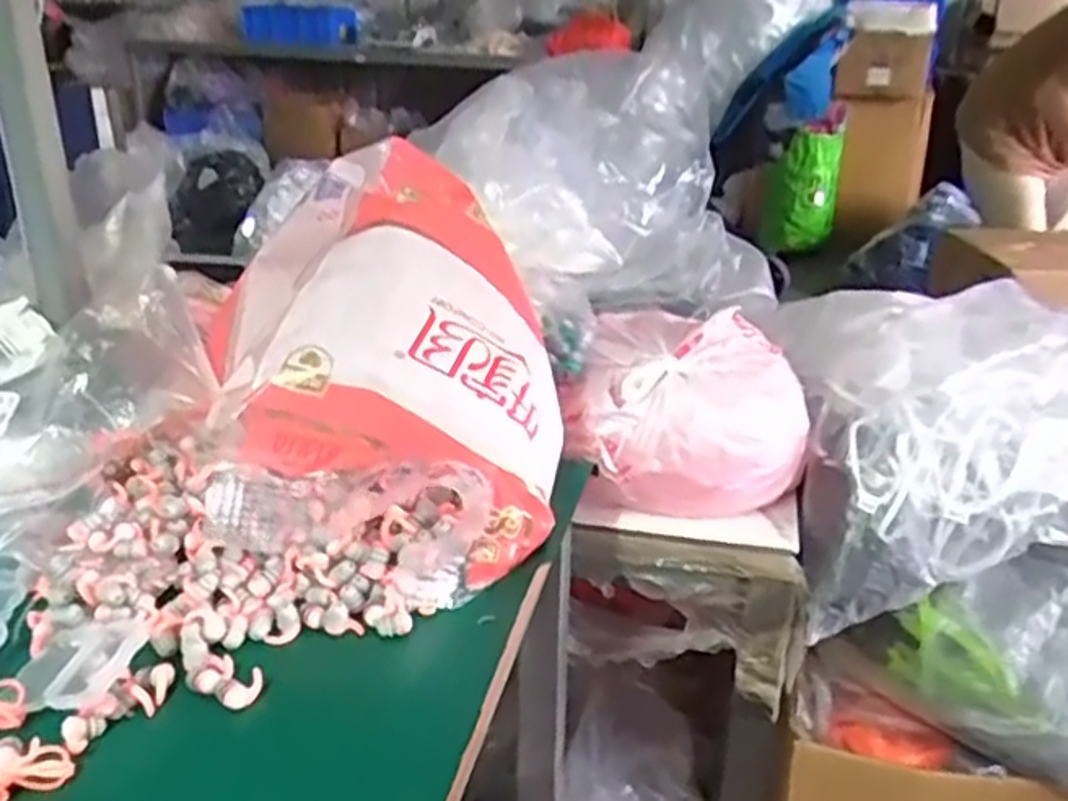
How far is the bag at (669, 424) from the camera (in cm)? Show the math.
Opposite edges: (561, 412), (807, 412)
Actual size: about 22.2 cm
Size in pixels = 807 - 561 = 246 px
Focal length: about 950 px
Depth = focal length * actual size / size in pixels = 950 * 22.2 / 246 = 85.7 cm
